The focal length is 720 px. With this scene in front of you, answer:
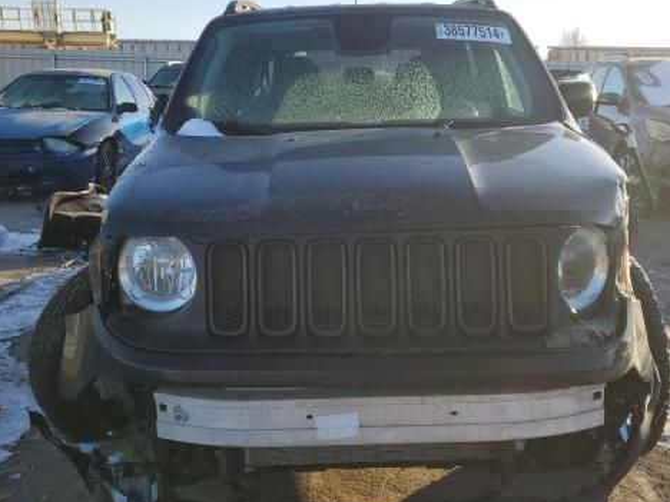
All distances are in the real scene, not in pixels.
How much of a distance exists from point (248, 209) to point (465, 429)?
2.82 ft

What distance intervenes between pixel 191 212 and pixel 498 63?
193 centimetres

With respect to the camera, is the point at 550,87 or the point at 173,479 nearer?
the point at 173,479

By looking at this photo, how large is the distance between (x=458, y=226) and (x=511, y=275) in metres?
0.20

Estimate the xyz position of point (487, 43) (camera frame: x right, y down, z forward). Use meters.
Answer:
(0.73, -1.00, 3.44)

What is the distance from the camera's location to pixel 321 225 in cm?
201

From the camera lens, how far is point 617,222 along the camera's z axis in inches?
82.9

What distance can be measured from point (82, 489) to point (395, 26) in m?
2.46

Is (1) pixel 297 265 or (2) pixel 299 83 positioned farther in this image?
(2) pixel 299 83

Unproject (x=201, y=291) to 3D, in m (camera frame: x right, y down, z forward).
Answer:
(-0.37, 0.11, 2.05)

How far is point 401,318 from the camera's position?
2.02 m

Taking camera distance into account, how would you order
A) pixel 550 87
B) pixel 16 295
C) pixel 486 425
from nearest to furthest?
1. pixel 486 425
2. pixel 550 87
3. pixel 16 295

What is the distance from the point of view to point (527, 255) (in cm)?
203

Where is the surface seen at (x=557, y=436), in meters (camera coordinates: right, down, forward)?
(0.66, 0.55, 2.14)

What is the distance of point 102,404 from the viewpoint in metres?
2.16

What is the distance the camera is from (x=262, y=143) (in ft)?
8.90

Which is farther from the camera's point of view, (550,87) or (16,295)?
(16,295)

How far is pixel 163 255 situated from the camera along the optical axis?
6.98ft

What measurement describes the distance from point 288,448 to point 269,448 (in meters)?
0.05

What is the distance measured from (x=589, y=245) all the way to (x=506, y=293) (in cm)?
31

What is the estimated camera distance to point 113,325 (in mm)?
2129

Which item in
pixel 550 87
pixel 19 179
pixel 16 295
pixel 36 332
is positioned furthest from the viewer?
pixel 19 179

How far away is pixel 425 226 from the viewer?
1999mm
